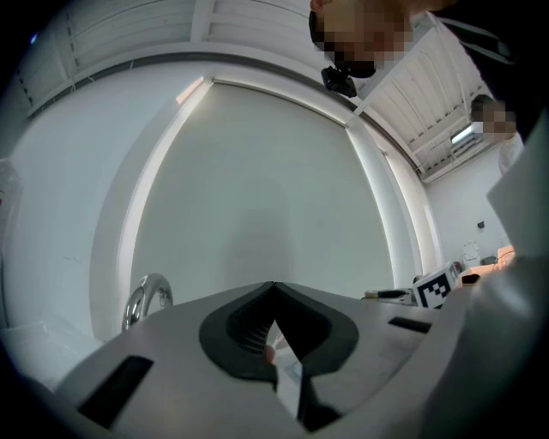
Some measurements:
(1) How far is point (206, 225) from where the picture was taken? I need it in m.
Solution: 0.428 metres.
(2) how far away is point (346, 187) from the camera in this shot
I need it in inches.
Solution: 31.6 inches.
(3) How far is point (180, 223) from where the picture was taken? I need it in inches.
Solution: 15.7 inches.
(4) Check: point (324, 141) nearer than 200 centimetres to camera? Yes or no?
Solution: Yes.
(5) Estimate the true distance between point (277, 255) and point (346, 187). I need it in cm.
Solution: 67.9 centimetres.
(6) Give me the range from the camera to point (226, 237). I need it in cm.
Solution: 43.9 centimetres.
